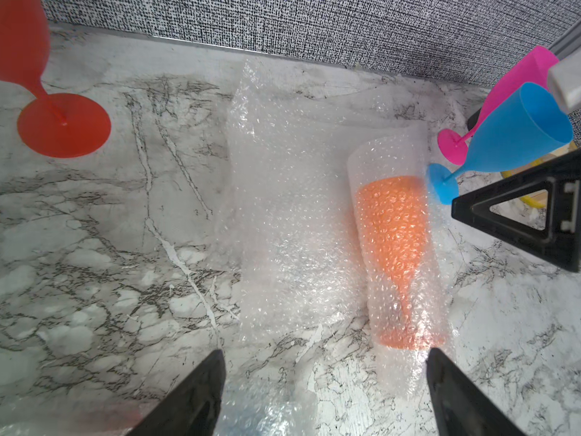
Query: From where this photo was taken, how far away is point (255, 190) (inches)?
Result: 12 inches from the camera.
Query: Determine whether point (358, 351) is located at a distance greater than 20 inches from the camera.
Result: No.
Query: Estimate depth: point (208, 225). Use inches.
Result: I'd estimate 11 inches.
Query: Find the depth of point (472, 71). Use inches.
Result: About 20 inches.
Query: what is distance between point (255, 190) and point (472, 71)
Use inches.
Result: I get 22 inches.
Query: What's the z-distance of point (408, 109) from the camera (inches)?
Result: 17 inches.
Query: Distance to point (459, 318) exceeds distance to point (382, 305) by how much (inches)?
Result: By about 3 inches.
